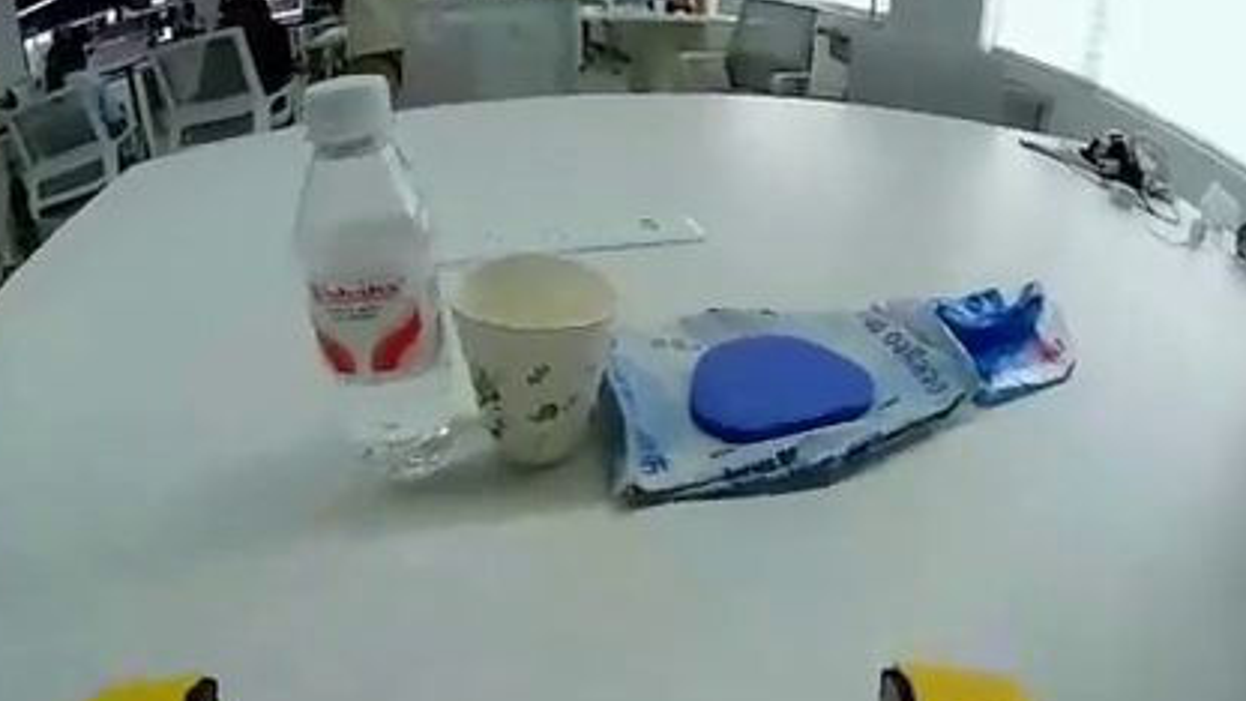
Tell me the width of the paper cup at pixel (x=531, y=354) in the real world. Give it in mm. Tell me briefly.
The paper cup at pixel (x=531, y=354) is roughly 60 mm across.
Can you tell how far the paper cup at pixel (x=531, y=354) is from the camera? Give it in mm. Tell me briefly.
The paper cup at pixel (x=531, y=354) appears at a camera distance of 249 mm.
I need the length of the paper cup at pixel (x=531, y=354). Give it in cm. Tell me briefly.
The longest measurement of the paper cup at pixel (x=531, y=354) is around 9.4 cm.
